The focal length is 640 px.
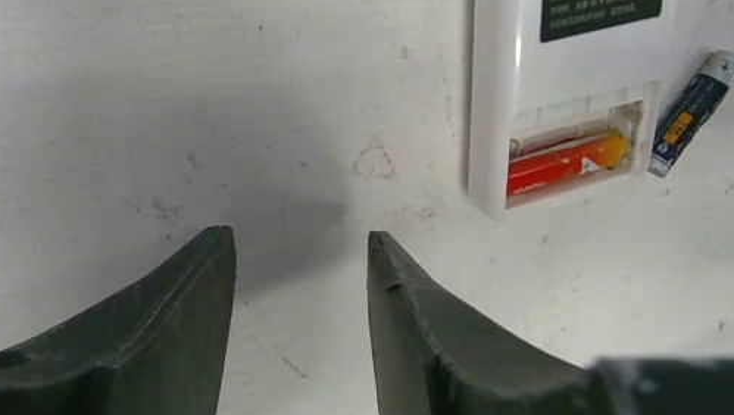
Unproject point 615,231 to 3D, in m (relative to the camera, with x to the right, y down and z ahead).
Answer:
(0.083, 0.008, 0.221)

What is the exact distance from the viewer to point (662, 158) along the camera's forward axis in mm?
202

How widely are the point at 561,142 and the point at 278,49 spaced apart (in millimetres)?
85

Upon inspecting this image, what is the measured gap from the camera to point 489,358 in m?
0.077

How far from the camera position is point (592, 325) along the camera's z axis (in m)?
0.237

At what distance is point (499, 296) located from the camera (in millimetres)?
208

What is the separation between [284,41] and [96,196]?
0.053 m

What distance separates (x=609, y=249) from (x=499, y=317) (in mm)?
46

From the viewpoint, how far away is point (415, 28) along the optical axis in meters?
0.152

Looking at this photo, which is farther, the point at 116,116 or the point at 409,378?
the point at 116,116

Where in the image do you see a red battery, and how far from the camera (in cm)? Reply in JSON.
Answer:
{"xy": [568, 165], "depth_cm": 17.7}

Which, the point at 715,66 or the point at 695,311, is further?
the point at 695,311

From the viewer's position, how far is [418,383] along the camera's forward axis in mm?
72

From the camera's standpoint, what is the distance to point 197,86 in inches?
5.28

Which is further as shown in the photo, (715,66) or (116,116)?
(715,66)

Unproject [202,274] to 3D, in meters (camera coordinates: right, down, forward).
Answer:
(-0.029, 0.012, 0.111)

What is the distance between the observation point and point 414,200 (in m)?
0.175

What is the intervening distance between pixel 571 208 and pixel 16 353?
0.556 ft
